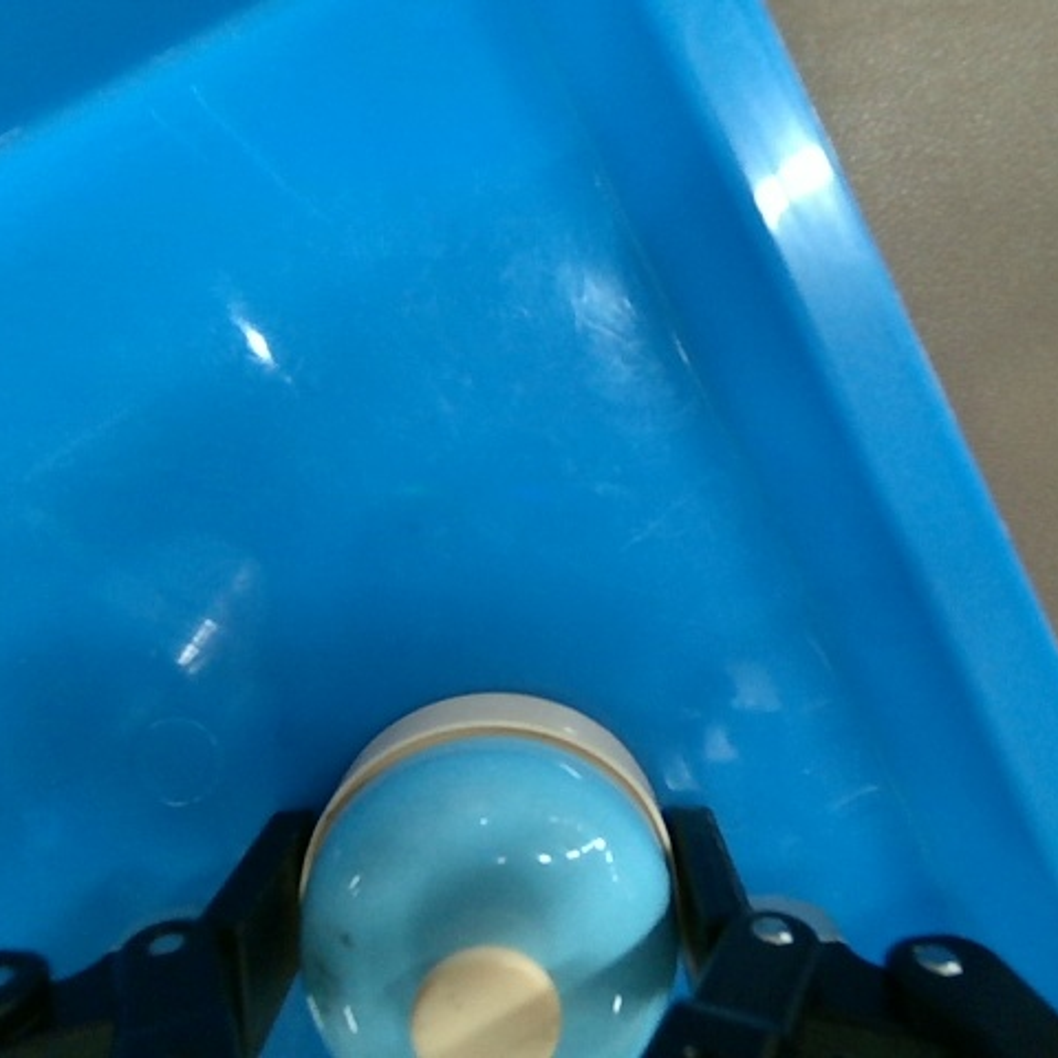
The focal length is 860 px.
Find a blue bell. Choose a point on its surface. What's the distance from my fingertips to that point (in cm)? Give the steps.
Where the fingertips would meet: pixel (490, 843), depth ≈ 16.4 cm
Blue bell: pixel (490, 882), depth ≈ 11.5 cm
Forward = object depth − fingertip depth = 11.5 − 16.4 = -4.9 cm
Right of the fingertips ≈ 0.3 cm
Down from the fingertips ≈ -1.2 cm
Distance = √(forward² + right² + down²) = √((-4.9)² + 0.3² + (-1.2)²) = 5.1 cm
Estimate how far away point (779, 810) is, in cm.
15.2
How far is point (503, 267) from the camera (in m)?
0.147
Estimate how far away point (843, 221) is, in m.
0.117
